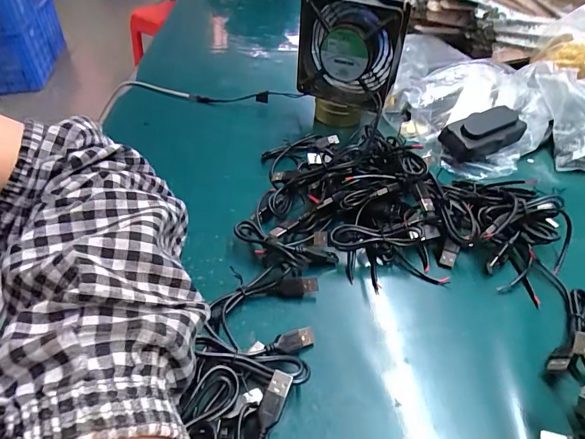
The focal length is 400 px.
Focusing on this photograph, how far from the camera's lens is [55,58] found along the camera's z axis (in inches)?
95.71

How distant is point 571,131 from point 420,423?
423 mm

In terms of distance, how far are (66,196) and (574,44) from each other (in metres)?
0.670

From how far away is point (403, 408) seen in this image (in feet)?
0.848

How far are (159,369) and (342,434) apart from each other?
12.6cm

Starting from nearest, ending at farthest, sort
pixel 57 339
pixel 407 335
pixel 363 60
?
pixel 57 339, pixel 407 335, pixel 363 60

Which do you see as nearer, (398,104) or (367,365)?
(367,365)

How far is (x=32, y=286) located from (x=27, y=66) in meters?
2.692

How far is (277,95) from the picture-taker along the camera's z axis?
56.2 centimetres

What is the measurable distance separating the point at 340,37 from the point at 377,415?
39.9 centimetres

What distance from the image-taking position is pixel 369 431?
247 millimetres

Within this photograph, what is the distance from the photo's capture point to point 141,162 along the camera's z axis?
0.299 metres

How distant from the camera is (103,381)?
0.535 feet

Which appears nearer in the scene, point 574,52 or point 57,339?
point 57,339

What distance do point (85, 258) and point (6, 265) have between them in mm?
54

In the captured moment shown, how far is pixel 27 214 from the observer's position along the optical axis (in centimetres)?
25.2

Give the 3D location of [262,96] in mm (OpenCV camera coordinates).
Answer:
(-43, -176, 572)

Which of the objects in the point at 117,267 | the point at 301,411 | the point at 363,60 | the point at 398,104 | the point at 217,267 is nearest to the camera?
the point at 117,267

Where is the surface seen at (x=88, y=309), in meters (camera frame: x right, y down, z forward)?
(-0.096, 0.042, 0.189)

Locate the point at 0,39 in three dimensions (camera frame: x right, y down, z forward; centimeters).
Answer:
(-156.8, -96.4, 214.1)

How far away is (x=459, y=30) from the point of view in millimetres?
716

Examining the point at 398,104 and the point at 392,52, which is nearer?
the point at 392,52

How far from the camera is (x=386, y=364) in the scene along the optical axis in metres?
0.278
